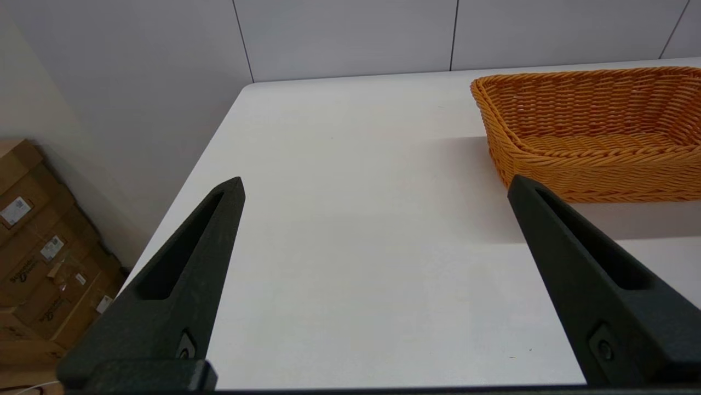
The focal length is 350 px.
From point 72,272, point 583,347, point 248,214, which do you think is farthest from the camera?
point 72,272

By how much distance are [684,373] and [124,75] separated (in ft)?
2.987

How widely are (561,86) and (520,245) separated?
242 millimetres

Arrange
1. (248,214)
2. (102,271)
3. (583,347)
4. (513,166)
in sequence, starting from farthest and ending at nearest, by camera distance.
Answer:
(102,271)
(248,214)
(513,166)
(583,347)

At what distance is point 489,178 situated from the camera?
0.445 meters

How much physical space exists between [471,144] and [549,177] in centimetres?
16.7

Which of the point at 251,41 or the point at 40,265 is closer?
the point at 251,41

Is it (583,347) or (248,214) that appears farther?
(248,214)

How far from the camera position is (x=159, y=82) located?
738 millimetres

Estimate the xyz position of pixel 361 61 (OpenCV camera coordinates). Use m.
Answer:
(0.010, -0.277, 0.693)

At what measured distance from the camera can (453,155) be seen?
0.486m

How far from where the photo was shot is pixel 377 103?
61.6cm

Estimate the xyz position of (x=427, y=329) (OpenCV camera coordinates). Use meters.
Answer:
(0.060, 0.107, 0.297)

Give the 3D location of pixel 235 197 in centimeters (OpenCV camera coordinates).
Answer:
(-3.8, -0.2, 11.1)

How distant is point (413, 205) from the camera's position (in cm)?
41.5

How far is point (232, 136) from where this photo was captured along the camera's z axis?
22.07 inches

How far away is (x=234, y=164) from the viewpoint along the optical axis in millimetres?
501

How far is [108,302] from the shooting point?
1213 mm

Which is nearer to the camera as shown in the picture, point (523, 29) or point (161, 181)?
point (523, 29)

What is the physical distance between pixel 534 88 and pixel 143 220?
108.0 cm

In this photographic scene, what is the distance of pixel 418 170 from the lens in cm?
46.4

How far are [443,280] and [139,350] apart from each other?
0.992 ft

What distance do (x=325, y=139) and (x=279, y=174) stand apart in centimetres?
10.0
